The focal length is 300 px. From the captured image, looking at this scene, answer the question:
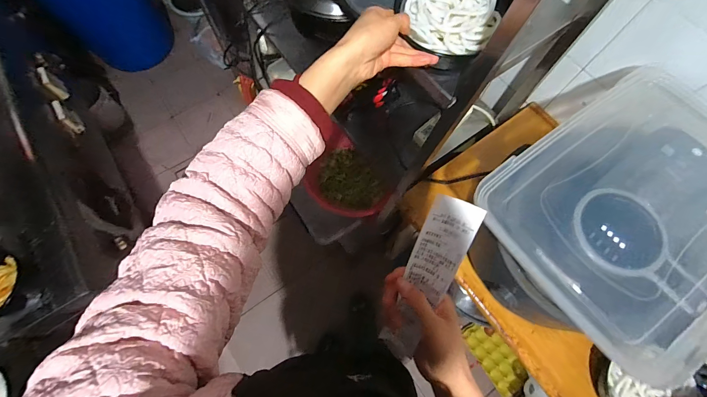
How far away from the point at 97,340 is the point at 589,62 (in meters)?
0.834

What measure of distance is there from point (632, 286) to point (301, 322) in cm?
124.3

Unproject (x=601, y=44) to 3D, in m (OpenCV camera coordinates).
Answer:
(0.465, -0.289, 0.564)

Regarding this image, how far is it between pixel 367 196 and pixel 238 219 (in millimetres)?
728

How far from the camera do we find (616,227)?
1.310 feet

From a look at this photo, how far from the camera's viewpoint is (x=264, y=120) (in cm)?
32.5

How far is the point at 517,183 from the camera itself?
433 mm

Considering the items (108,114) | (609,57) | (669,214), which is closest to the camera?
(669,214)

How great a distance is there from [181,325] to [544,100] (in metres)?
0.846

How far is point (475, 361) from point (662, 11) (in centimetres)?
137.7

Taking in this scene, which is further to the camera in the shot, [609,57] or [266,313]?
[266,313]

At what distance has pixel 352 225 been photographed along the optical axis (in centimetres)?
135.8

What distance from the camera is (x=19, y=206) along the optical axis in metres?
0.776

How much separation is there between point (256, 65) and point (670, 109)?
117.6 centimetres

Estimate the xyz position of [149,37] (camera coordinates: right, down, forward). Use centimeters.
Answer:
(-118.1, -92.8, 174.0)

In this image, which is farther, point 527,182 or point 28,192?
point 28,192

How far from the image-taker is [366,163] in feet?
3.314

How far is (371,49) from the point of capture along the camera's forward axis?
0.366 m

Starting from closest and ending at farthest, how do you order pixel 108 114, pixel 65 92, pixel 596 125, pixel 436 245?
pixel 436 245
pixel 596 125
pixel 65 92
pixel 108 114

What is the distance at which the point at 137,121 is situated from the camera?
1.741 m

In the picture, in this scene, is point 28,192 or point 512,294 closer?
point 512,294

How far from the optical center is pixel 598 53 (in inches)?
22.68

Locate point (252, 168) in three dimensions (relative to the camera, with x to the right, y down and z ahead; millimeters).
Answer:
(-106, -32, 317)
